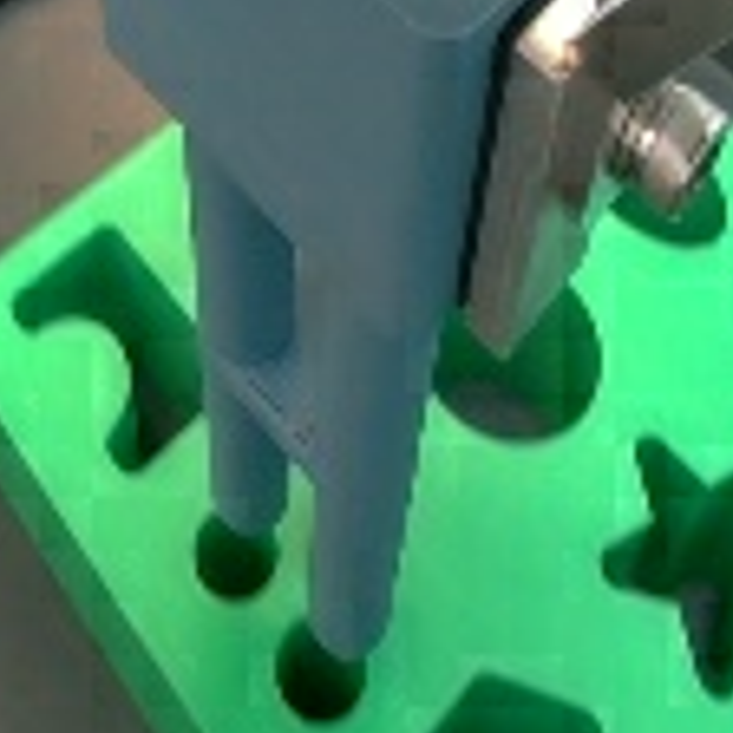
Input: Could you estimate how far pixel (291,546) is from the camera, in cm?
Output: 26 centimeters
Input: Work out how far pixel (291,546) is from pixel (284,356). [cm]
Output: 7 centimeters
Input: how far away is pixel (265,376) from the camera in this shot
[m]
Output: 0.20 meters
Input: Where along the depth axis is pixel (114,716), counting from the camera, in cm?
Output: 29 centimeters
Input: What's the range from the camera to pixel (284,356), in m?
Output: 0.20 meters
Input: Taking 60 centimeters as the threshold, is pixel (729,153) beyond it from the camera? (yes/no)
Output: no
